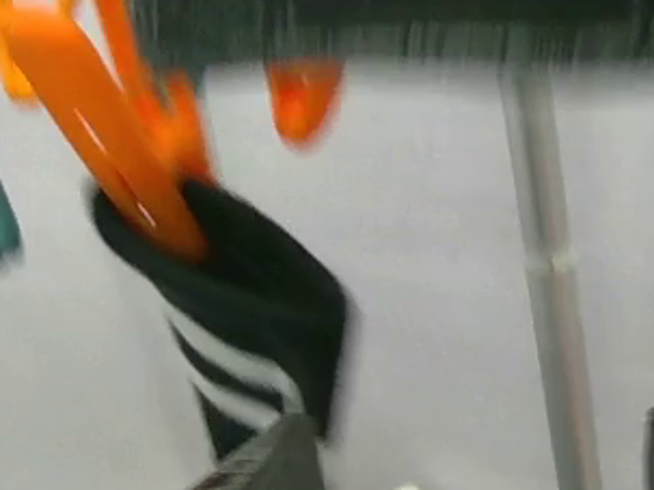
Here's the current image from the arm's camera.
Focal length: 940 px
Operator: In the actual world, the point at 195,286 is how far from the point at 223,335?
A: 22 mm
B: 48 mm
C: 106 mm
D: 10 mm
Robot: D
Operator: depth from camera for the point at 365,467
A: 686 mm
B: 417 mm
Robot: A
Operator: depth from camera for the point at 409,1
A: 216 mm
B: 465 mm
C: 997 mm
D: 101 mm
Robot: D
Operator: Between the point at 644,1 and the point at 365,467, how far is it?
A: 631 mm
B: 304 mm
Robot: A
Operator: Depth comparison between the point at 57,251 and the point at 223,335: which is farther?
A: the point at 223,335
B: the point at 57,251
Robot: B
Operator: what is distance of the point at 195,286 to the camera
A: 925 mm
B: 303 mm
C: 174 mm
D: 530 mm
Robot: C
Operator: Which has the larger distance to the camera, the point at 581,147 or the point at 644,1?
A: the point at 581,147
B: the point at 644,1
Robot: A
